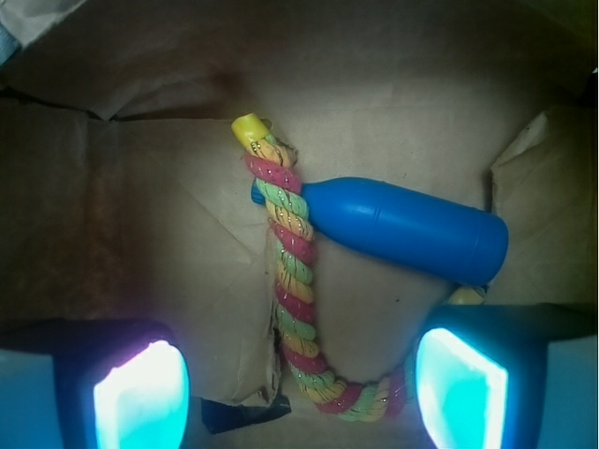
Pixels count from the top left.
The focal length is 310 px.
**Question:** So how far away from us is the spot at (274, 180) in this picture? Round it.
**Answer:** about 11 cm

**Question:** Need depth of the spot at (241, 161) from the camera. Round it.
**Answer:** about 13 cm

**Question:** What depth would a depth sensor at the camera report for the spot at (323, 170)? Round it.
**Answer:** about 12 cm

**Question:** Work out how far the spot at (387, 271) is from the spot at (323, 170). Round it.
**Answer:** about 5 cm

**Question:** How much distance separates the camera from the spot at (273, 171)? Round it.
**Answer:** about 11 cm

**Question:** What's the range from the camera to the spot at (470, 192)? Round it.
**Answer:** about 11 cm

